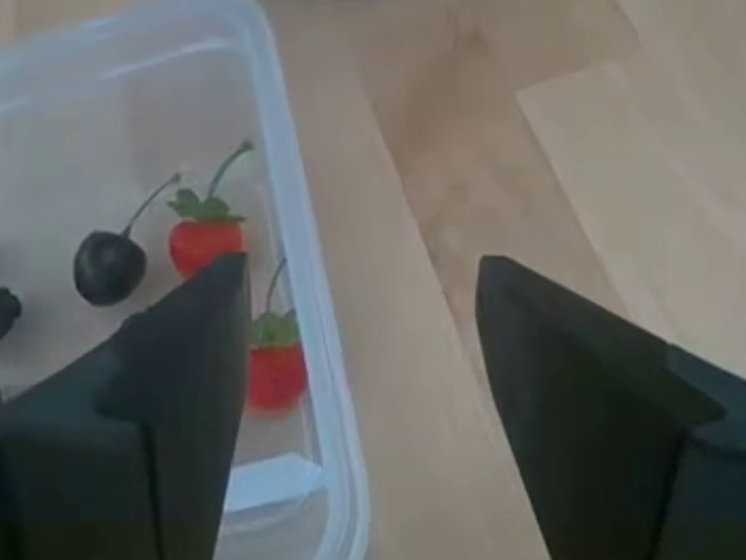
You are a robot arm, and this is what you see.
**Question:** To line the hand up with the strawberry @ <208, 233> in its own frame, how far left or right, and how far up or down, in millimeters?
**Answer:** It's 40 millimeters left and 36 millimeters down in the gripper's frame.

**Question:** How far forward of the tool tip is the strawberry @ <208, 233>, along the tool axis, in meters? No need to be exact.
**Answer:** 0.11 meters in the pointing direction.

